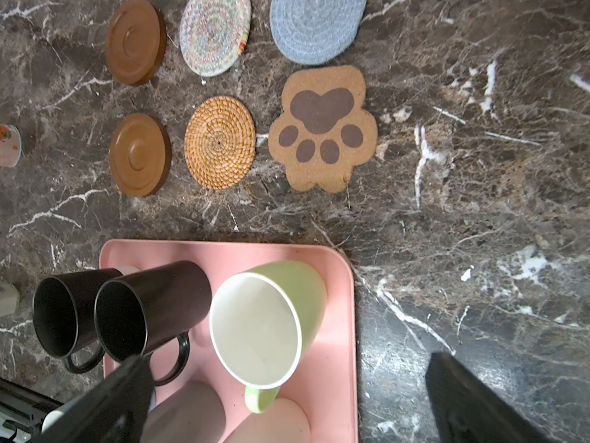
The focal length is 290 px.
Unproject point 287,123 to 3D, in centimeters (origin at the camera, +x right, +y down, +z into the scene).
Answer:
(-0.8, -10.0, 31.2)

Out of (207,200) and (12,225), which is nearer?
(207,200)

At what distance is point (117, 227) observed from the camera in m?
0.437

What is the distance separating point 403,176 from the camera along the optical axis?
0.277m

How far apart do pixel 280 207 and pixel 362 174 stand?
96 mm

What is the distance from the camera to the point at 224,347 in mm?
243

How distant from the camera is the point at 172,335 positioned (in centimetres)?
32.1

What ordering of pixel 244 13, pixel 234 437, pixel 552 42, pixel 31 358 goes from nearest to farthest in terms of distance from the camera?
pixel 552 42 < pixel 234 437 < pixel 244 13 < pixel 31 358

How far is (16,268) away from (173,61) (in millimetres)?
501

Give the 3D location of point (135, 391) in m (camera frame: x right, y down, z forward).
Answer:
(-0.047, 0.047, 0.088)

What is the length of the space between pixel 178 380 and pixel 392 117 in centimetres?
40.4

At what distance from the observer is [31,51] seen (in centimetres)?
50.2

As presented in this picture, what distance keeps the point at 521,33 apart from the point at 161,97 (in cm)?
39.9

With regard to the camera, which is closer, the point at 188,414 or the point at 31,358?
the point at 188,414

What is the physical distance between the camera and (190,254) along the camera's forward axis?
0.379 m

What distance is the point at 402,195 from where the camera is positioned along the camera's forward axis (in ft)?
0.914

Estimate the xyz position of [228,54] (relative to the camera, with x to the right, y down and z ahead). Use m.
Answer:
(-0.079, -0.184, 0.333)

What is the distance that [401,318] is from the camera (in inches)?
11.30

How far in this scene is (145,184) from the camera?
0.395 metres

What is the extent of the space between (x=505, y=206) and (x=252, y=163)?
0.817 feet

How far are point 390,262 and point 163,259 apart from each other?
29.4 cm

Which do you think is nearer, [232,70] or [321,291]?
[321,291]

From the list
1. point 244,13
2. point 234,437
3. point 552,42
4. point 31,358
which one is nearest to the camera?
point 552,42
